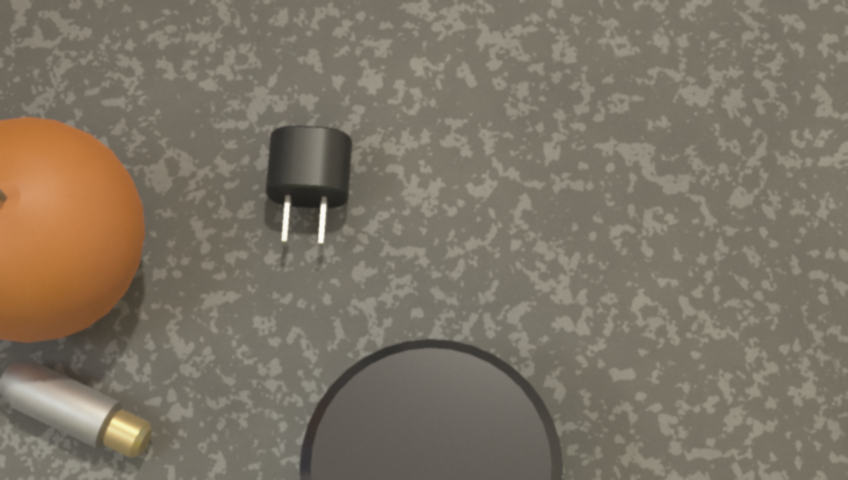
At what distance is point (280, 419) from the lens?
54.4 cm

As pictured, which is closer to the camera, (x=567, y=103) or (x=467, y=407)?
(x=467, y=407)

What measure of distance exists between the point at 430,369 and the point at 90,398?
0.382 feet

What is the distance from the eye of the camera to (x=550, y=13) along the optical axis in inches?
23.08

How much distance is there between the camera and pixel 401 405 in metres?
0.51

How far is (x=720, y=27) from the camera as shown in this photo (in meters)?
0.58

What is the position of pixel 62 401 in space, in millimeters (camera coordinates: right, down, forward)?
(-121, 54, 529)

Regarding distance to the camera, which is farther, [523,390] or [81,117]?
[81,117]

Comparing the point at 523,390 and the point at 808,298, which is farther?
the point at 808,298

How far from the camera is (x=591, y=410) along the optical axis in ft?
1.78

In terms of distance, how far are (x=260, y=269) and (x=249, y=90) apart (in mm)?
68

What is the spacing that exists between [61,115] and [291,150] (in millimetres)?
93

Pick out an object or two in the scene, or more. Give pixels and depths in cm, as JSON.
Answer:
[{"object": "plug", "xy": [308, 171], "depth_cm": 54.4}]

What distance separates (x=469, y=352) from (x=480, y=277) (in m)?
0.05

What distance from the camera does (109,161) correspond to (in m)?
0.52

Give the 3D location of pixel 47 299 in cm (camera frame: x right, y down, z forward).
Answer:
(-12.0, 1.9, 50.1)

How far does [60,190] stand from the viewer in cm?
49.9

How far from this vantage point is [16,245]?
49.3 centimetres
